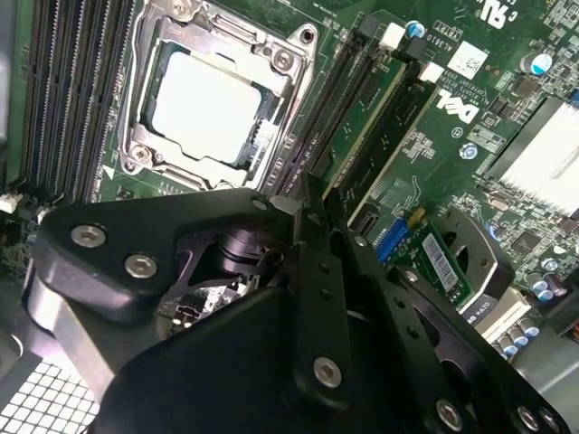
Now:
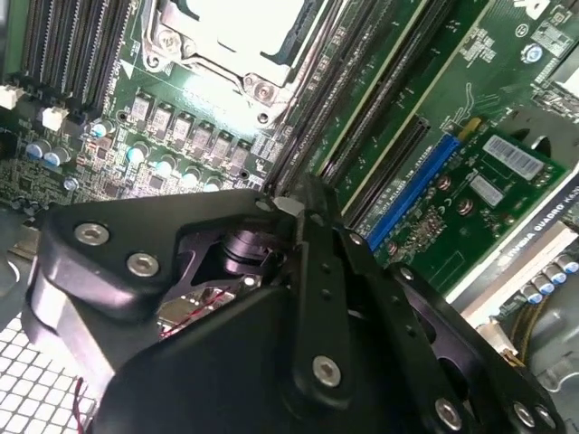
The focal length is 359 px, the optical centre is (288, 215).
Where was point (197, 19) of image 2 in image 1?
[163, 136]
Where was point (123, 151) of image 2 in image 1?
hidden
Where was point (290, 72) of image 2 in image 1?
[248, 174]
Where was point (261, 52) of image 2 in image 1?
[220, 161]
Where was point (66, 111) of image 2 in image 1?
hidden
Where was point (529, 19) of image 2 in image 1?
[463, 123]
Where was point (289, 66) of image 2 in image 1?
[247, 170]
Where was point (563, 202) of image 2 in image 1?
[475, 314]
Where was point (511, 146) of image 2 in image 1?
[440, 250]
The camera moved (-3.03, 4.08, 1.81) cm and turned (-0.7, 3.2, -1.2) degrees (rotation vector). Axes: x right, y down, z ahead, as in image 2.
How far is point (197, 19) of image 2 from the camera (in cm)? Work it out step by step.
Same point in image 1: (163, 136)
Lens distortion: small
Without the rotation = (163, 136) rotated by (0.7, -3.2, 1.2) degrees = (141, 127)
Disparity in y = 127 - 19 = 108 px
Pixels from centre = 127 - 215 = -88 px
Depth = (focal length × move down - pixels from centre × move ahead) / disparity = (359 × 4.08 - (-88) × 1.81) / 108 = (1464.72 - (-159.28)) / 108 = 1624 / 108 = 15.0 cm
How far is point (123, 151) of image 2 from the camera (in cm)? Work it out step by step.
Same point in image 1: hidden, so can't triangulate
Depth by eye ≈ 18.6 cm
